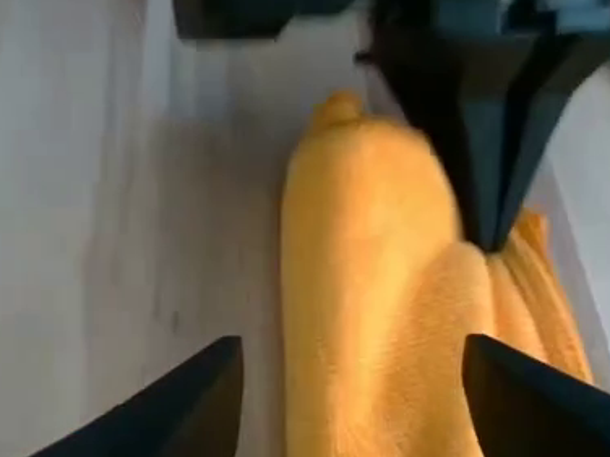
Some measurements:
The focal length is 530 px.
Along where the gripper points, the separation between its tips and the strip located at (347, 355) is 2.0 centimeters.
